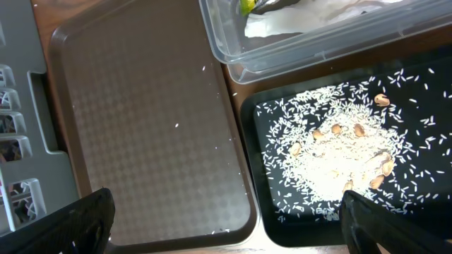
Prompt: By how much, and which way, is the dark brown serving tray at (156, 150) off to the side of the gripper? Measure in cm.
Response: 10.7 centimeters left

Prompt: Under 50 centimeters from my fingertips to the black tray at (297, 233)?
Response: Yes

Prompt: what is distance of the dark brown serving tray at (156, 150) to the camera
Measure in cm.
Response: 35.7 centimeters

